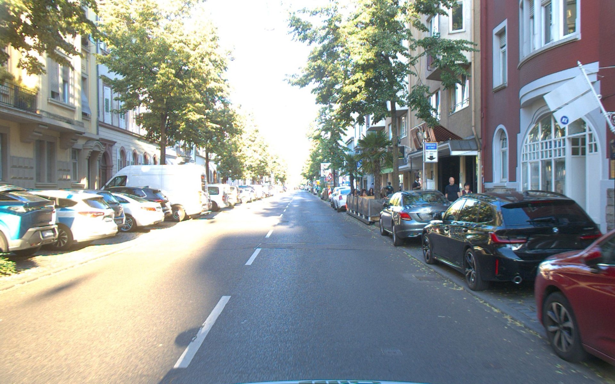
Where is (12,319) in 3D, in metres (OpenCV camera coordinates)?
(-3.73, 1.55, 6.42)

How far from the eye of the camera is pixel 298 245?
1432 centimetres

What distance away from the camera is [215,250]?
1323cm

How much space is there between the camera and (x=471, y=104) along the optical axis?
2292 cm

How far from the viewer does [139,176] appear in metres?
24.7

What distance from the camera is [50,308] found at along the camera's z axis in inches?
277

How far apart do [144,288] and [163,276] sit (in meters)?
1.19

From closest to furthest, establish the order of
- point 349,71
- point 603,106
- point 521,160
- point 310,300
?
point 310,300 → point 603,106 → point 521,160 → point 349,71

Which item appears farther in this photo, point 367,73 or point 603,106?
point 367,73

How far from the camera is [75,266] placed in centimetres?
1099

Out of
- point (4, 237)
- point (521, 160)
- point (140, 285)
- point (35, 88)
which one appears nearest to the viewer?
point (140, 285)

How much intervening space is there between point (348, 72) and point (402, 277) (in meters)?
11.3

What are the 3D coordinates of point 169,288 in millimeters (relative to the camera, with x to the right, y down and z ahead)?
(-2255, 1500, 8169)

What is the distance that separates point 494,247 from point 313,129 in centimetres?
5048

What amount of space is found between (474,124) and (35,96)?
19.0 m

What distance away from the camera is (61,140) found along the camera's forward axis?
85.8 feet

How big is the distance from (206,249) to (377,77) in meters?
8.89

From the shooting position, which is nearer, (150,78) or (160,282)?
(160,282)

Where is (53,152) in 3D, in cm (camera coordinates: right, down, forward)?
(-1270, -171, 2531)

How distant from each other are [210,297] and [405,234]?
7485 mm

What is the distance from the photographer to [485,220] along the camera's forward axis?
7.56m

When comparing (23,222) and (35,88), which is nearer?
(23,222)

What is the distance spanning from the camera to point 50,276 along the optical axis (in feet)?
32.6
